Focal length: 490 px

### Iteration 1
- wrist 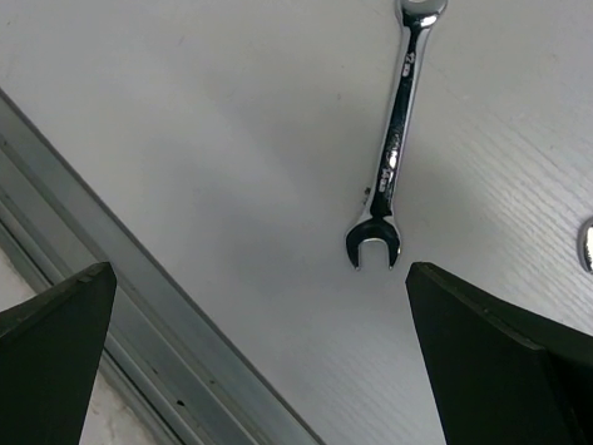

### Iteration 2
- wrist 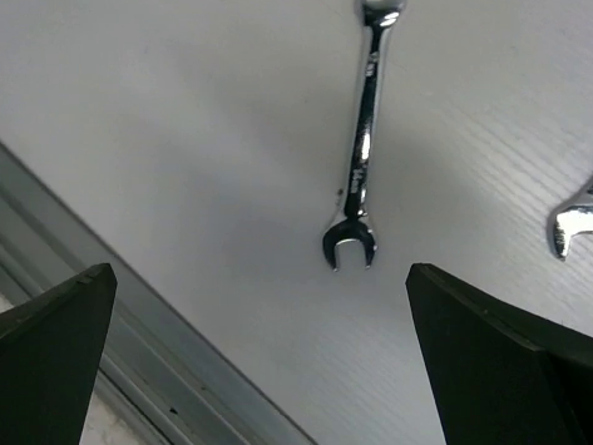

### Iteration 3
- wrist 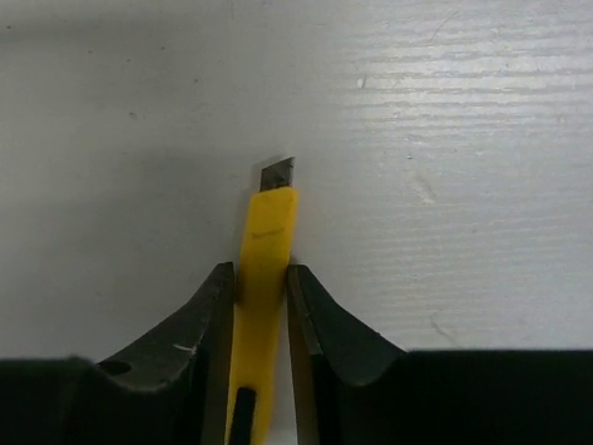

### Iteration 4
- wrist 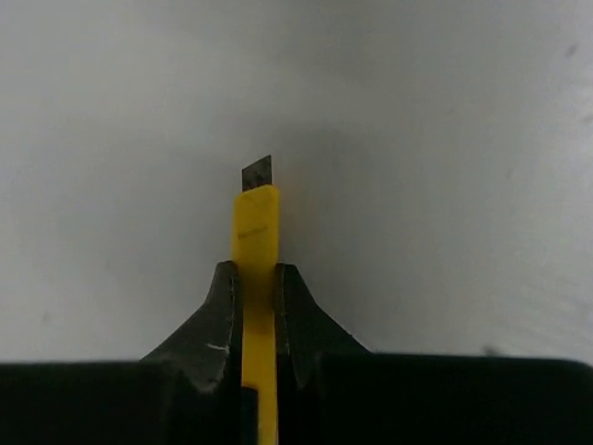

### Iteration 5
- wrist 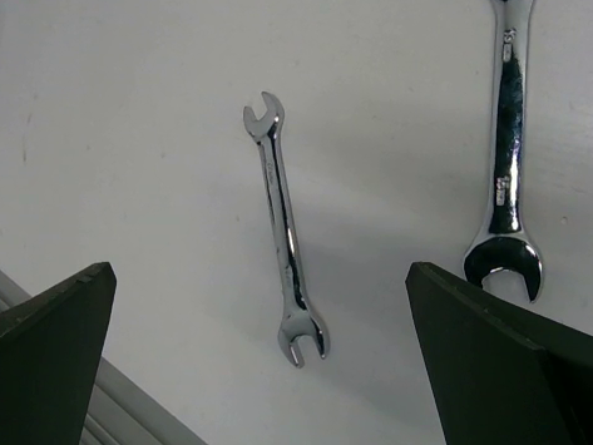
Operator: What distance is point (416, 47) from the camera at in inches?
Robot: That's 9.1 inches.
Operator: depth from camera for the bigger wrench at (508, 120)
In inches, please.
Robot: That's 8.3 inches.
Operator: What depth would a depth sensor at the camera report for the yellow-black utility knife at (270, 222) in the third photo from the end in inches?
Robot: Roughly 5.7 inches.
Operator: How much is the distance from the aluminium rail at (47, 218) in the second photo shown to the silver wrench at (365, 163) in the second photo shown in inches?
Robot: ~8.8 inches
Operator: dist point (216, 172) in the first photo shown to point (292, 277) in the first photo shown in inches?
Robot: Roughly 3.0 inches in a straight line.
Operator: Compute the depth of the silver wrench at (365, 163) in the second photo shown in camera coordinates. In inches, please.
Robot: It's 10.0 inches away.
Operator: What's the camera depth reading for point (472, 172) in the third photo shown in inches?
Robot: That's 5.8 inches.
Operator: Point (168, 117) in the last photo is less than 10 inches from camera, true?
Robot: No
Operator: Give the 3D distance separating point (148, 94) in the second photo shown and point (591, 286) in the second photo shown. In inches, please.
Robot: 9.9 inches or so.
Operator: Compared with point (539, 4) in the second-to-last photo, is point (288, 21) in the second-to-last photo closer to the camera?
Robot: No
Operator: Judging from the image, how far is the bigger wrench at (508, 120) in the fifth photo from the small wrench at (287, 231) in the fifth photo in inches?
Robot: Around 4.8 inches, point to point.
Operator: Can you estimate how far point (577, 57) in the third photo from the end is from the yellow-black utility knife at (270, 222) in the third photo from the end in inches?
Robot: My estimate is 3.9 inches.
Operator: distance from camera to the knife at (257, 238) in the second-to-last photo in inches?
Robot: Roughly 5.7 inches.
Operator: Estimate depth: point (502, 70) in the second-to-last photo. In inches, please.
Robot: Roughly 4.9 inches from the viewpoint.
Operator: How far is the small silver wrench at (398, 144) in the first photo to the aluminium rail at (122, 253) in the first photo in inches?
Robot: The distance is about 7.4 inches.
